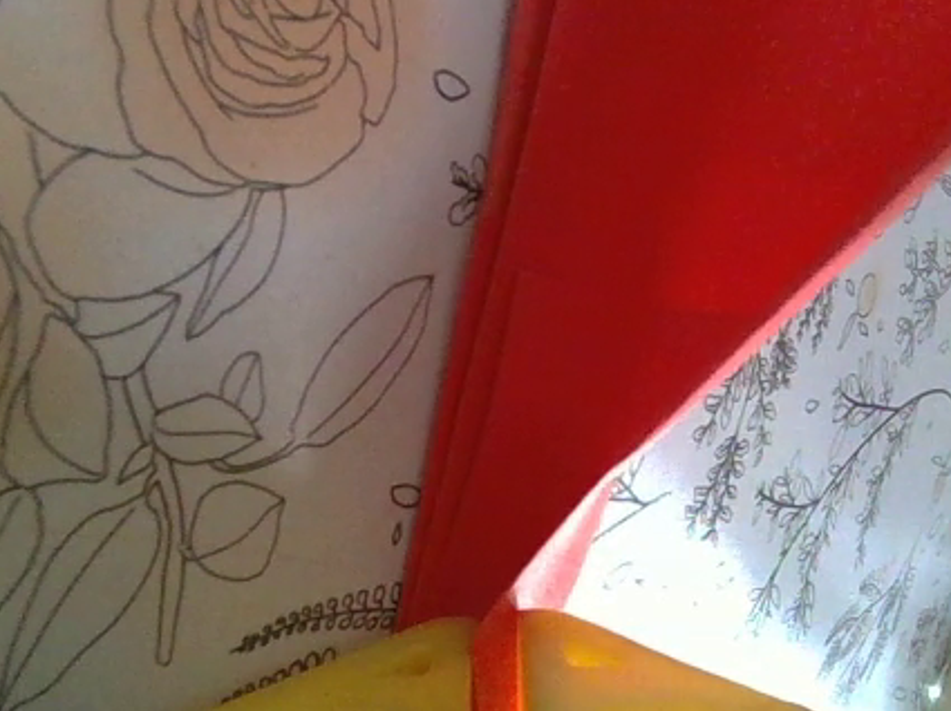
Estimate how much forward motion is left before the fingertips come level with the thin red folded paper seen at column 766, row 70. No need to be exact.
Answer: 2 cm
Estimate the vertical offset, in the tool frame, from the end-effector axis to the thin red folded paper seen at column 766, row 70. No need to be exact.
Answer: 6 cm up
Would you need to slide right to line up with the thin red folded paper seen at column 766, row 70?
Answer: yep
